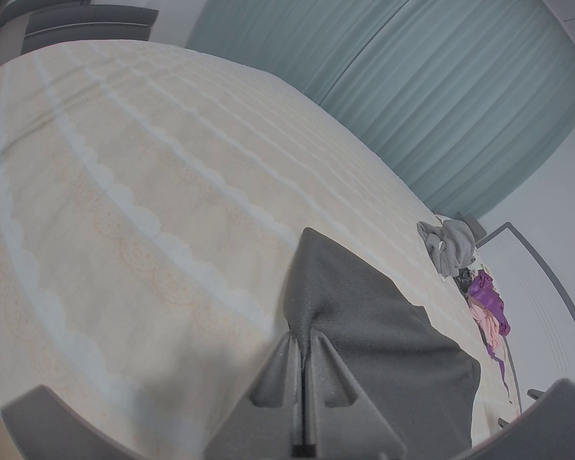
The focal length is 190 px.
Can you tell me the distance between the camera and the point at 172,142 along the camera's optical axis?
0.164 m

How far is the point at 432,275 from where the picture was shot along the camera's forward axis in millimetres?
334

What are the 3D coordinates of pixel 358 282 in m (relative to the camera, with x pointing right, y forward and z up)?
(0.061, 0.150, -0.045)

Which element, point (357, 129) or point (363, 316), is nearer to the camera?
point (363, 316)

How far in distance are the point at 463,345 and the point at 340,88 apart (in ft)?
5.383

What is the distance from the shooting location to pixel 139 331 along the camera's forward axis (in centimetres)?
7.0

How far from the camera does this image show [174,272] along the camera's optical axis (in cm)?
9.9

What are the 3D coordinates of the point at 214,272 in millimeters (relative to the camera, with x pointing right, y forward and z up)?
(-46, 113, -26)

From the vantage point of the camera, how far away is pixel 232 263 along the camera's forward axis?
0.124m

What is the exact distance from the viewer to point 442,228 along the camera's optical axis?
456mm

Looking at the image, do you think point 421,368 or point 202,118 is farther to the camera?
point 202,118

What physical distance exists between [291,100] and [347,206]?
23.46 inches

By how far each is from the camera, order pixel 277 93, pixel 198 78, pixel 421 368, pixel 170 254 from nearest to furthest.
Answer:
1. pixel 170 254
2. pixel 421 368
3. pixel 198 78
4. pixel 277 93

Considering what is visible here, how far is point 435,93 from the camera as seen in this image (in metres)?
0.945

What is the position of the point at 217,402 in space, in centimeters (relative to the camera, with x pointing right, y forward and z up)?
(-3.6, 6.8, -8.3)

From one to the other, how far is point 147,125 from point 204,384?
229mm

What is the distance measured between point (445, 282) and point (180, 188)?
561 millimetres

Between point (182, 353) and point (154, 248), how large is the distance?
61mm

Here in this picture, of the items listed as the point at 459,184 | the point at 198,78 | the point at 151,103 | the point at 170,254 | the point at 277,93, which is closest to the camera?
the point at 170,254

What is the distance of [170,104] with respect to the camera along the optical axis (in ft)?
0.664

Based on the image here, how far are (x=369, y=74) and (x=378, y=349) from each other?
5.424ft

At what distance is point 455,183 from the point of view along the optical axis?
3.949 feet

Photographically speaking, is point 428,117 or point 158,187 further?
point 428,117
